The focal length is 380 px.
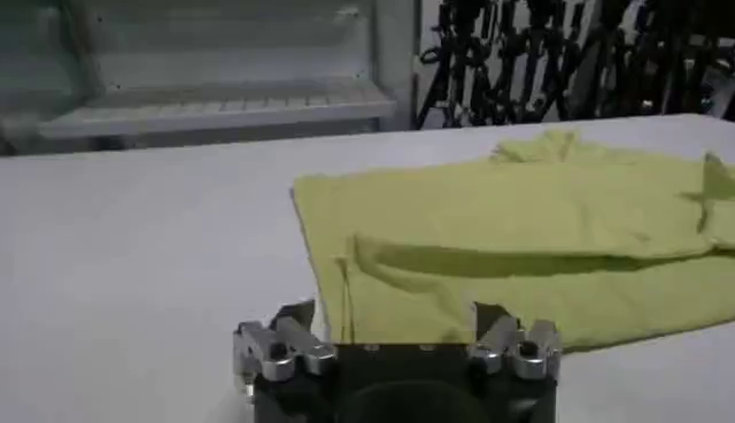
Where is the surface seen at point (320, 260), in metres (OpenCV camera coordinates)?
(-0.040, 0.037, 0.318)

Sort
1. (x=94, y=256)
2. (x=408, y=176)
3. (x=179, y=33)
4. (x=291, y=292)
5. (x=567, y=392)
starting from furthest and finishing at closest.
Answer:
1. (x=179, y=33)
2. (x=408, y=176)
3. (x=94, y=256)
4. (x=291, y=292)
5. (x=567, y=392)

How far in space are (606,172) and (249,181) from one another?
44.6 cm

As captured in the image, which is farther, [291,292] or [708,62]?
[708,62]

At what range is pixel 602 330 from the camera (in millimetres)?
241

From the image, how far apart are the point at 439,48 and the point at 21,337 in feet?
4.329

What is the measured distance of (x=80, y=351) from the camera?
23.9 cm

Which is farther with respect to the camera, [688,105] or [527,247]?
[688,105]

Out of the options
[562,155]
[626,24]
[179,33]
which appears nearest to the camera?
[562,155]

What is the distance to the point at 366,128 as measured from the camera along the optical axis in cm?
137.3

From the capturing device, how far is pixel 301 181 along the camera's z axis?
0.447 meters

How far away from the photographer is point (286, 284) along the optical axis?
29.5 cm

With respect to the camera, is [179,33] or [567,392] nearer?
[567,392]

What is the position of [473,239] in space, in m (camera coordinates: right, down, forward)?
(0.093, 0.021, 0.337)

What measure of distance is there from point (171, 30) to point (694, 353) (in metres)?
1.439

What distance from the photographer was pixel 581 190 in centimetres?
42.8

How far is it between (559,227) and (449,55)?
102.5cm

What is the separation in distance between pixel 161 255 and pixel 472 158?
1.308ft

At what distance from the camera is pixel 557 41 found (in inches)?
51.81

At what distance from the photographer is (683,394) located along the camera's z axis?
0.208 meters

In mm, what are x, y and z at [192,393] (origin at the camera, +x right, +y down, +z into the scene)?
(-99, 100, 212)

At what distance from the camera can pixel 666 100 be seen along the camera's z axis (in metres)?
1.328

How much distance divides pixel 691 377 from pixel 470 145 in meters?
0.408
